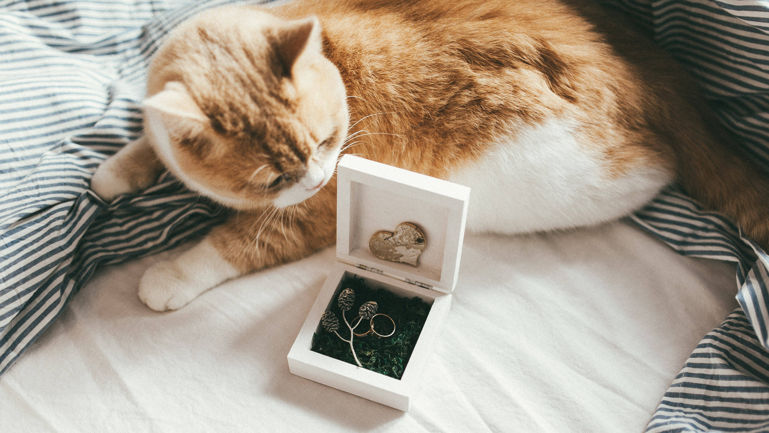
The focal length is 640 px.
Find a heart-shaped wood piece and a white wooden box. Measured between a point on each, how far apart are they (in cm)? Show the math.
Heart-shaped wood piece: pixel (399, 244), depth ≈ 43.1 cm
White wooden box: pixel (427, 281), depth ≈ 43.7 cm
Offset across the image ≈ 3.1 cm
Depth offset = 43.7 - 43.1 = 0.6 cm
Distance = √(offset across the image² + depth offset²) = √(3.1² + 0.6²) = 3.2 cm
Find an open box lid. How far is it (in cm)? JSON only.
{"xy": [393, 208], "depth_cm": 41.9}
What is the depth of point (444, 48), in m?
0.458
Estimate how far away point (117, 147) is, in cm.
49.5
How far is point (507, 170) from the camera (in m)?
0.455
